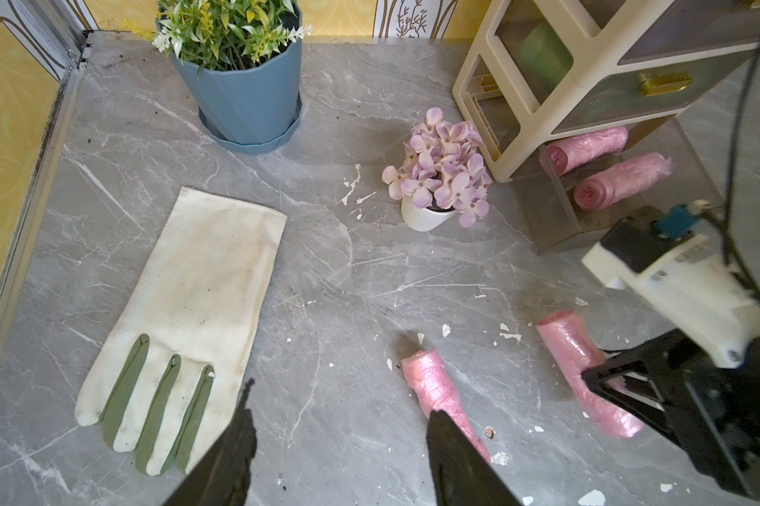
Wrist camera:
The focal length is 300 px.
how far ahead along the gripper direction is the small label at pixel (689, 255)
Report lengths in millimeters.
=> 95 millimeters
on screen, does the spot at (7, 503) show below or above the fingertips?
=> below
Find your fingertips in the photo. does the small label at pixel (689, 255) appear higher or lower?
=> higher
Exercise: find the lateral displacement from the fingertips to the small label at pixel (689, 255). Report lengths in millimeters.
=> 207 millimeters right
